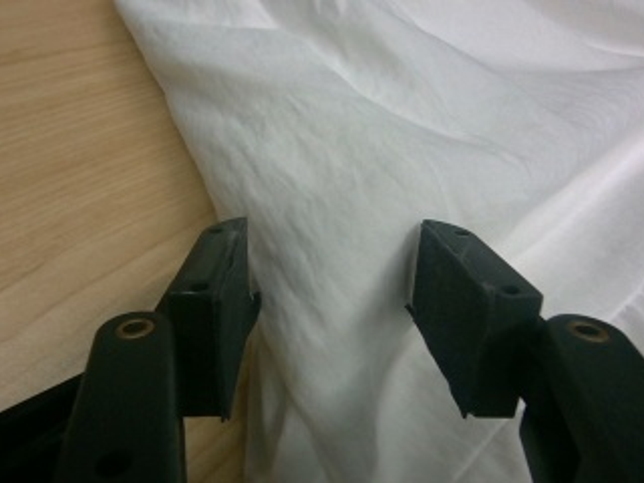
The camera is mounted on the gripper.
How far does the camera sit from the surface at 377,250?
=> Around 132 millimetres.
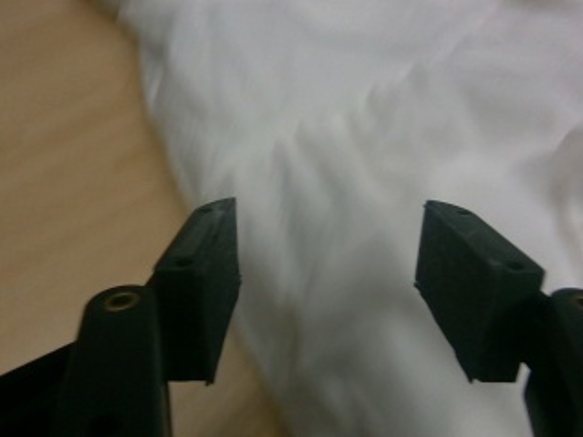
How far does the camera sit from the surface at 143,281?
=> Around 180 millimetres.
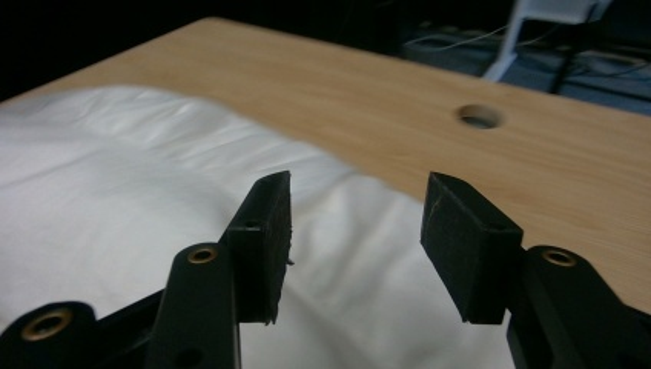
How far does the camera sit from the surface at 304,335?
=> Around 208 millimetres.
